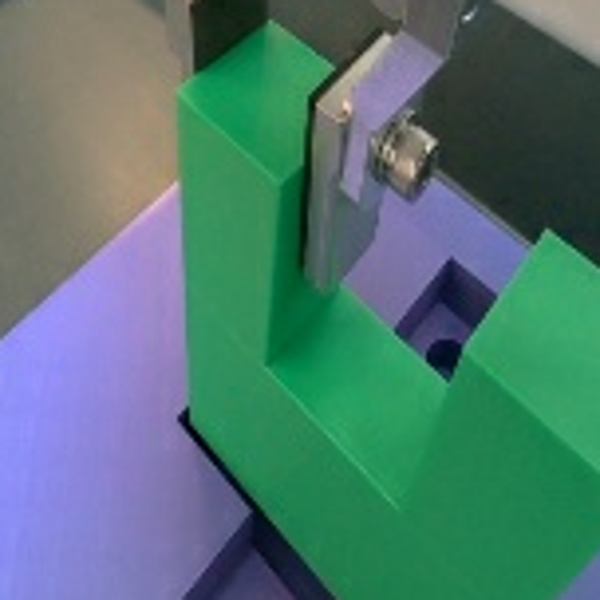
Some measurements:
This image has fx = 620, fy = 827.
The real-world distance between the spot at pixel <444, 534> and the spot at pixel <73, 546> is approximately 10.9cm.
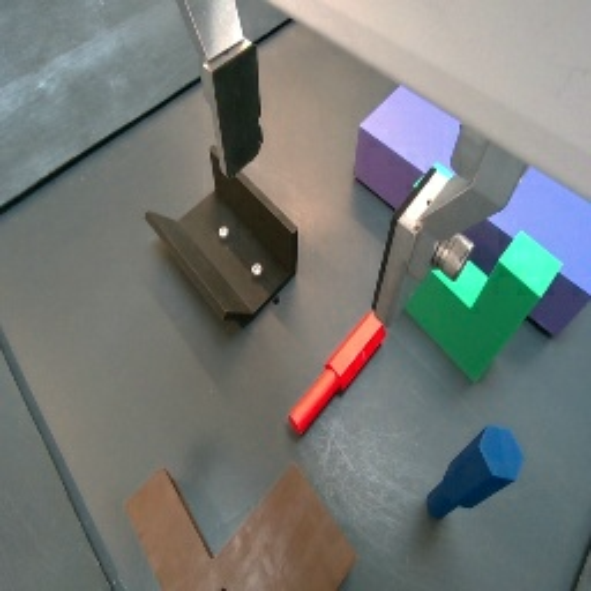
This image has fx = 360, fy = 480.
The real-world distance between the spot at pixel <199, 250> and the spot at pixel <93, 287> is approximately 10.5cm.
